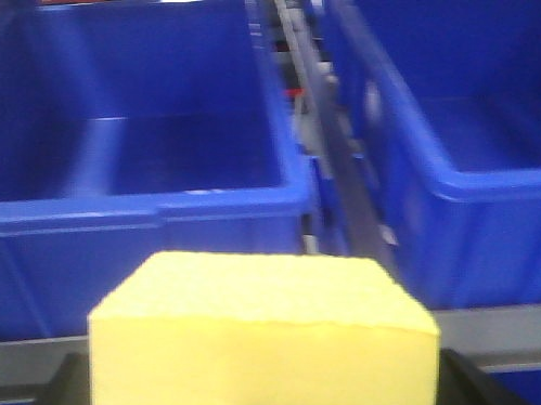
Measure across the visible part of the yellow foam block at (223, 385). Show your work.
Actual span ≈ 5.4 cm
Opposite edges: (90, 385), (436, 385)
Apparent span = 436 - 90 = 346 px
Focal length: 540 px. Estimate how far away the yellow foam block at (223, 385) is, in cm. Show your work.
Distance from the camera = focal length × actual span / apparent span = 540 × 5.4 / 346 = 8.4 cm
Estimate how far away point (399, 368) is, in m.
0.08
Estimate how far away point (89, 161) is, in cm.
74.6
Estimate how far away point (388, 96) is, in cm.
50.3
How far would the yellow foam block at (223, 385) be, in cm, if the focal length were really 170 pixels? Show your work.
Distance from the camera = focal length × actual span / apparent span = 170 × 5.4 / 346 = 2.7 cm
